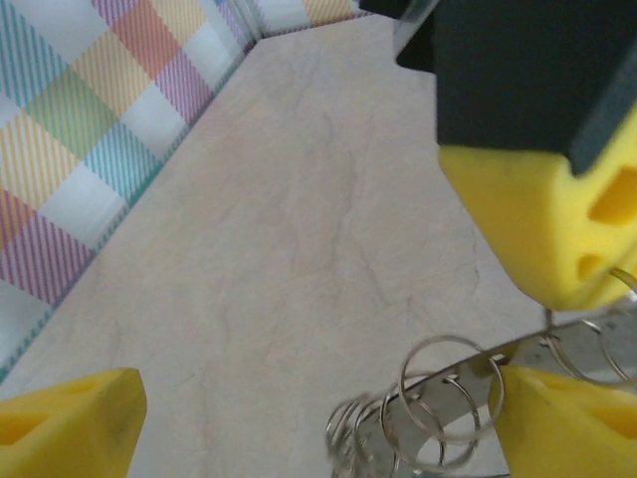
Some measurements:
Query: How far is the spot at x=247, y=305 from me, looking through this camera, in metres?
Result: The spot at x=247, y=305 sits about 0.364 m away.
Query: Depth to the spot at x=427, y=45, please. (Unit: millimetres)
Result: Depth: 137 mm.
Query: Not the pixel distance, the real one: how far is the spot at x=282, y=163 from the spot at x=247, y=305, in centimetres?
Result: They're about 19.1 cm apart.
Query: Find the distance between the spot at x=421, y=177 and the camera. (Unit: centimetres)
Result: About 37.3 cm.
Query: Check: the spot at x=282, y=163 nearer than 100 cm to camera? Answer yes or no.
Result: yes
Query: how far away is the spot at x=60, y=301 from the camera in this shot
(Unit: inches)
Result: The spot at x=60, y=301 sits about 20.4 in away.
